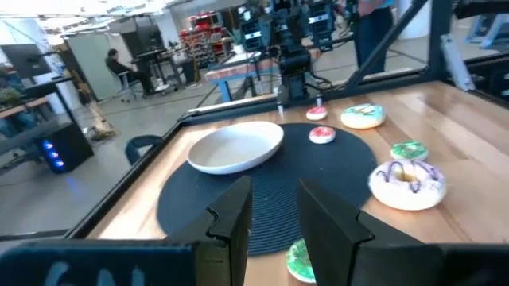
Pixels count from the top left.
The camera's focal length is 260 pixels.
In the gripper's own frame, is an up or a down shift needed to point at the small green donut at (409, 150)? Down
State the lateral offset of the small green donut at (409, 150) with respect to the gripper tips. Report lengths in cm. Right by 22.1 cm
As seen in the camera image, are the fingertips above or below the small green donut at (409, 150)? Below
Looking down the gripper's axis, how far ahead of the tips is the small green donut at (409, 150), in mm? ~267 mm
